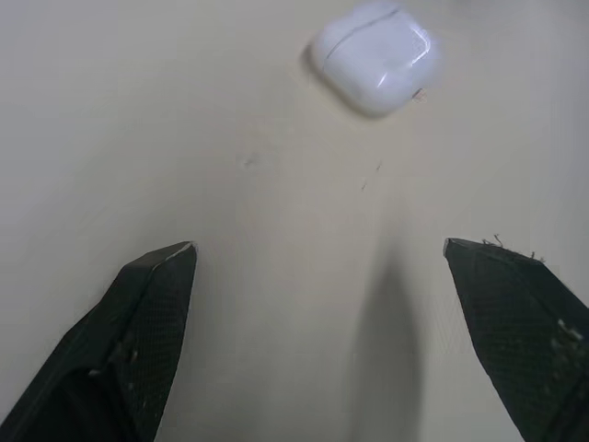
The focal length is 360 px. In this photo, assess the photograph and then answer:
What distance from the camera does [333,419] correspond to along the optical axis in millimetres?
99

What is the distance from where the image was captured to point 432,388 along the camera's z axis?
109 millimetres

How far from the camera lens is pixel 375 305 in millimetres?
119

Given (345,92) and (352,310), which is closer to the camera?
(352,310)

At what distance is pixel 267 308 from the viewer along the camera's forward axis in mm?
107

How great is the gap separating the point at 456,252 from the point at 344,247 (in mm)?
39

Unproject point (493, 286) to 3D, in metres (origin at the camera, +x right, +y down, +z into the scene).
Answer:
(0.043, 0.014, 0.078)

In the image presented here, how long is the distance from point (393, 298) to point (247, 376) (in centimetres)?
5.5

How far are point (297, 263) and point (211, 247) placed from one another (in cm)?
2.8

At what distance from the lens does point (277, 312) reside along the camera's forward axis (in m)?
0.107

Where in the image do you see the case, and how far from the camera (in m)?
(372, 56), 0.151 m

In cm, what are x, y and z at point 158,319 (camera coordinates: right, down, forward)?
(-2.8, 2.0, 7.3)

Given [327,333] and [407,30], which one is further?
[407,30]

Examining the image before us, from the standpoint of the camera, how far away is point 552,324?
6.2cm

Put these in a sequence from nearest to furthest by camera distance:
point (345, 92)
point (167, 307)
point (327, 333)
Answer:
point (167, 307) → point (327, 333) → point (345, 92)

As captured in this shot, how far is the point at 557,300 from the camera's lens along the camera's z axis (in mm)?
64

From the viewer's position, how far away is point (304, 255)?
0.118 m

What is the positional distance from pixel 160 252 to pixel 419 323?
0.082 m
